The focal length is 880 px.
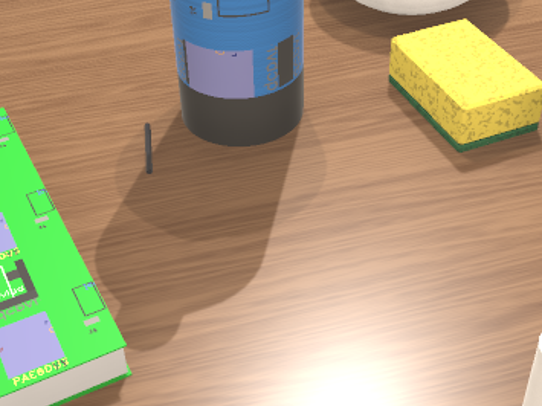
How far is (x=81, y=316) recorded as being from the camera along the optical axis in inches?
18.03

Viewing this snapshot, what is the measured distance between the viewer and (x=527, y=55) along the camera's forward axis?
2.228 feet

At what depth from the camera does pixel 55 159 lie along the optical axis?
1.954 ft

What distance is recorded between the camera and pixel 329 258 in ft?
1.705

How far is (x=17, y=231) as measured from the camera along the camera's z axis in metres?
0.508

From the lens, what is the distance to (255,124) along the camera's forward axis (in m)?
0.591

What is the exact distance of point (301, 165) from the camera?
58.5cm

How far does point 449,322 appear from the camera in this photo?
48.2 centimetres
